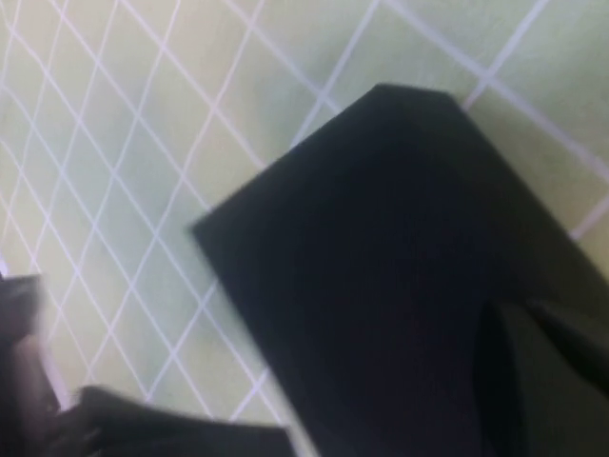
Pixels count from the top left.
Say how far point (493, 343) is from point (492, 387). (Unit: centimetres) 0.8 cm
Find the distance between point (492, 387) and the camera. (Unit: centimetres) 10.6 cm
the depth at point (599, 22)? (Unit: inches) 6.4 in
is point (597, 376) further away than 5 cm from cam yes
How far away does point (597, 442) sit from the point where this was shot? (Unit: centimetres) 6.8 cm
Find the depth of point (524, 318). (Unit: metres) 0.106 m
